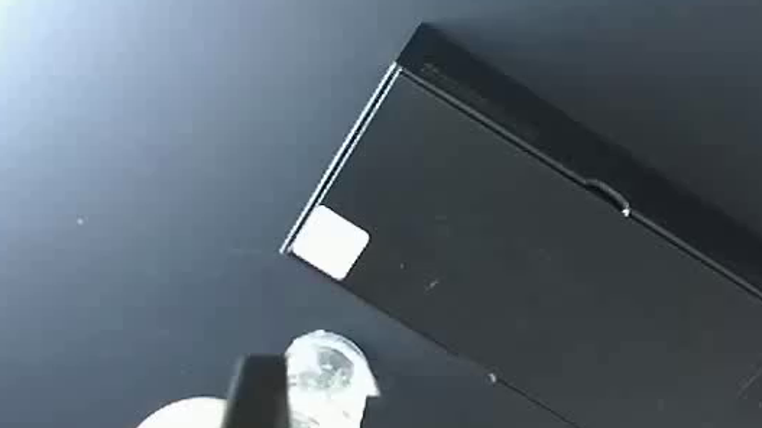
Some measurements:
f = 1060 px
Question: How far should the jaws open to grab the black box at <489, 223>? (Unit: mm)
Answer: 116 millimeters

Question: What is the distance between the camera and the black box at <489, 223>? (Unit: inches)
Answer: 17.4 inches

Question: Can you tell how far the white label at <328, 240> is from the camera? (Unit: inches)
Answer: 18.0 inches

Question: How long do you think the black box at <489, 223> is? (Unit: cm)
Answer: 19.9 centimeters

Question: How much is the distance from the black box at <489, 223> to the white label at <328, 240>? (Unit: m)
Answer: 0.070 meters

